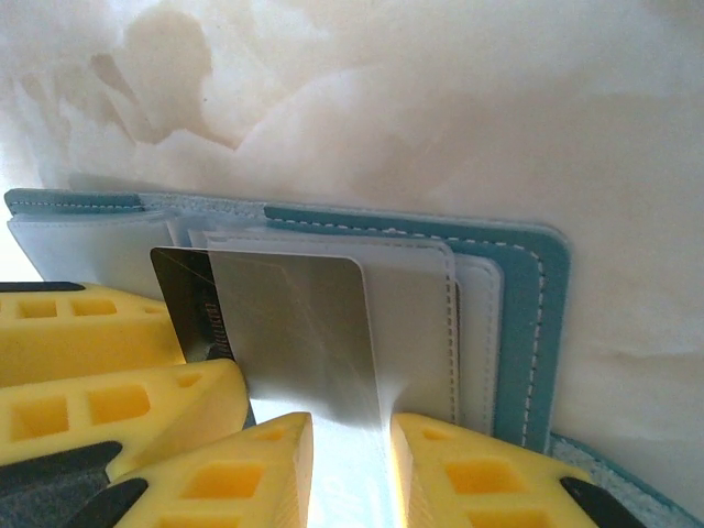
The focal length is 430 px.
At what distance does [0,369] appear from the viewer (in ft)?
0.308

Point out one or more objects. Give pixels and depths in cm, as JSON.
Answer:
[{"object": "pale card", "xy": [298, 330], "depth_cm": 9.1}, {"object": "card holder", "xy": [530, 330], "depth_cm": 7.3}]

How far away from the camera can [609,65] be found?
0.054 metres

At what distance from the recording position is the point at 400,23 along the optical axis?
64 millimetres

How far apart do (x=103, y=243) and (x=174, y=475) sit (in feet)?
0.235

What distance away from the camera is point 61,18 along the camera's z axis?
0.101 metres

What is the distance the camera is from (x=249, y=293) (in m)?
0.092

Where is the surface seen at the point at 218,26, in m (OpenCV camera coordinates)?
(-0.025, -0.045, 0.080)

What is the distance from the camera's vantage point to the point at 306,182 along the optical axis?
0.085 m

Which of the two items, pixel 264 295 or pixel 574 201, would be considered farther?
pixel 264 295

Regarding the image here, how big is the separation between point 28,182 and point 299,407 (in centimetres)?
12.2

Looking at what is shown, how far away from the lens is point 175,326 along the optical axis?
10.6 centimetres

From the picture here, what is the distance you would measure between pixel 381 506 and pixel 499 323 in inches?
2.57

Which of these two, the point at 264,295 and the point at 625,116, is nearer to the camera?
the point at 625,116

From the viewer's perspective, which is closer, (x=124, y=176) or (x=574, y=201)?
(x=574, y=201)

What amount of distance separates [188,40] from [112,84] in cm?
3.0

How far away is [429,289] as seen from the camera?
0.248ft

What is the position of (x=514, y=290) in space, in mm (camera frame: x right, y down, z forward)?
(27, 4, 71)
